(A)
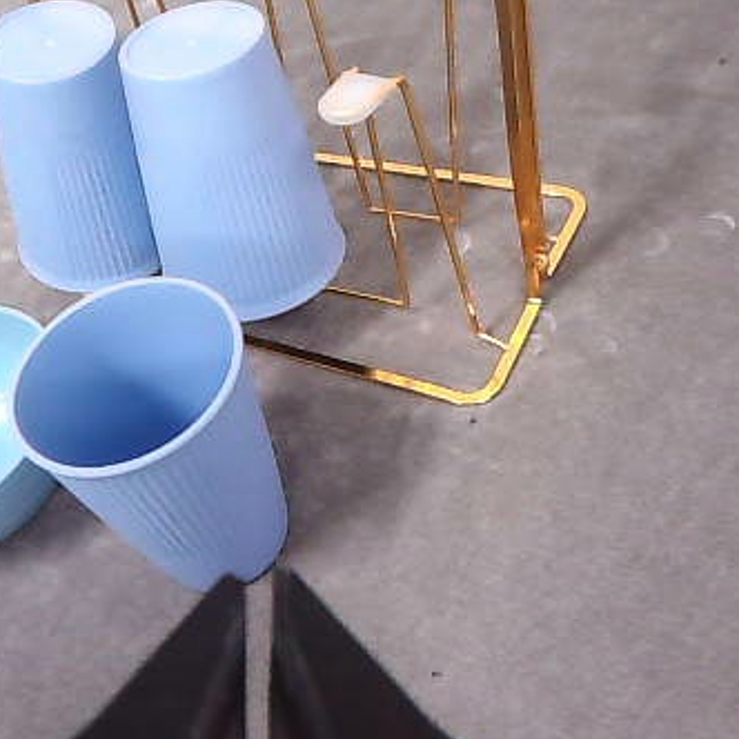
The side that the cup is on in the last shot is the left.
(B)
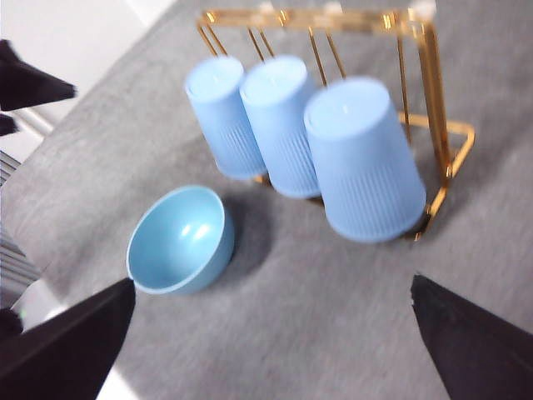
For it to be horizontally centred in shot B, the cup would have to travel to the left.
